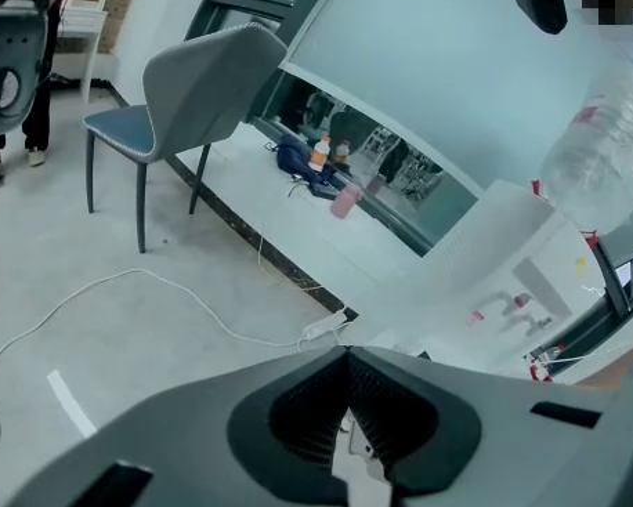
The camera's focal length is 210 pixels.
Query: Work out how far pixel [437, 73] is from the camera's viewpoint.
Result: About 64.5 centimeters
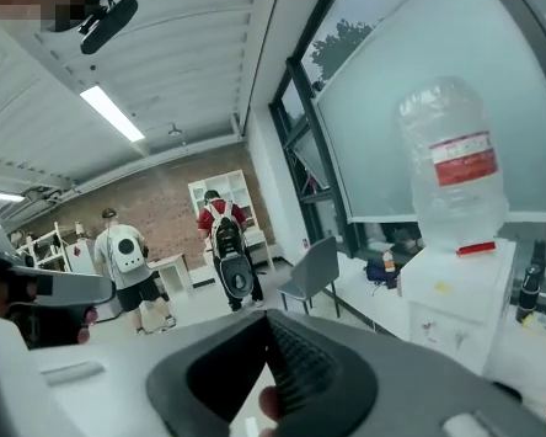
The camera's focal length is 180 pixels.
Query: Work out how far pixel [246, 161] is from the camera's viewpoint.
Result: About 361.1 centimeters
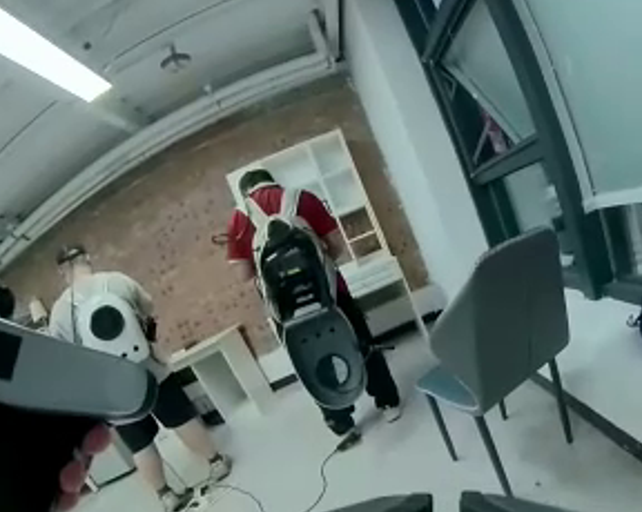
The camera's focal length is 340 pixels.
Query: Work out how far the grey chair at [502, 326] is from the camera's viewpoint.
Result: About 67.3 centimeters
